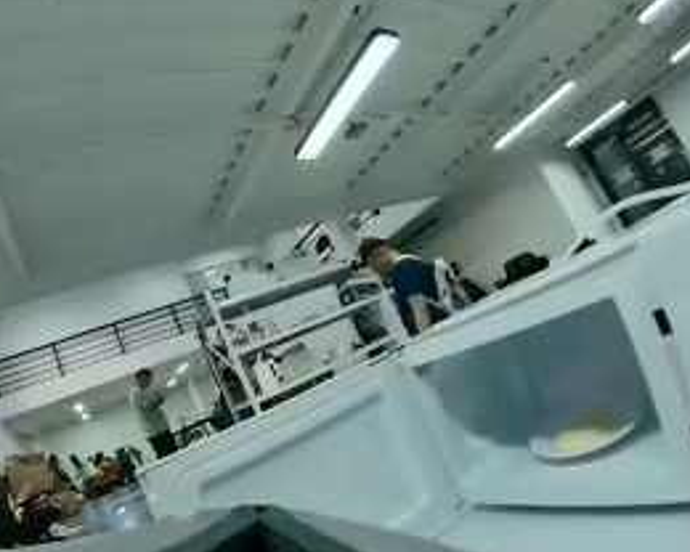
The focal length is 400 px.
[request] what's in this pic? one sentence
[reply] An open white microwave with a plate of pale yellow stuff inside, seen at a tilt in a big indoor workspace with shelves and a few people.
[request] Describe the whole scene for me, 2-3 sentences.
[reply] The camera is tilted and looks at an open white microwave holding a plate with something pale yellow on it. Behind it are white shelves, a person in a dark cap and dark top, and another person standing further back on the left. The room is large, with a white ceiling, long strip lights and a black railing along an upper level.
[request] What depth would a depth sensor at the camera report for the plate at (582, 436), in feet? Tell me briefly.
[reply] Close to 1.5 feet.
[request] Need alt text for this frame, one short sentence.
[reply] Tilted view of an open microwave with a plate inside, in a large workspace with people in the background.
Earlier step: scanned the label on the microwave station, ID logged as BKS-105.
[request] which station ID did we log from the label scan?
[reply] BKS-105
